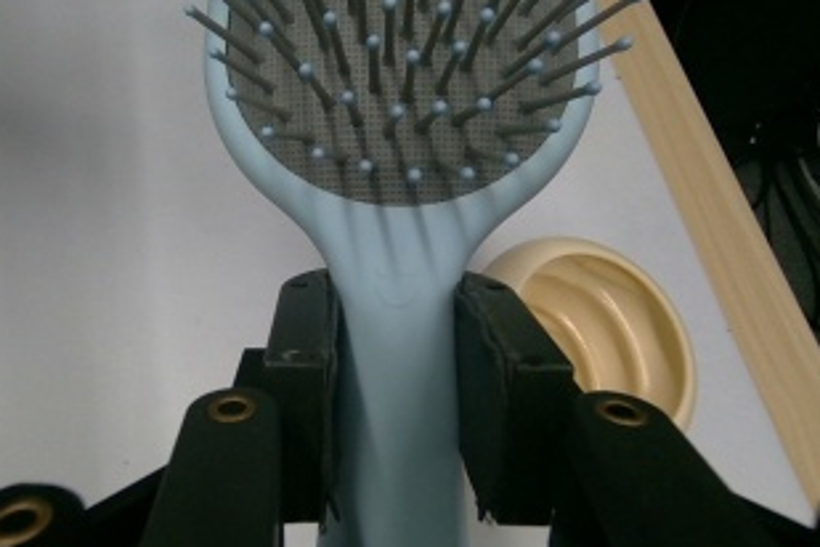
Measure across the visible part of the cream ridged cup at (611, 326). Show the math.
Real size ≈ 9.0 cm
Endpoints: (539, 240), (689, 419)
Apparent size = √((689 - 539)² + (419 - 240)²) = 234 px
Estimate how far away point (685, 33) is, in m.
1.277
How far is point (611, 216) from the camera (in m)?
0.382
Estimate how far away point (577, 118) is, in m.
0.091
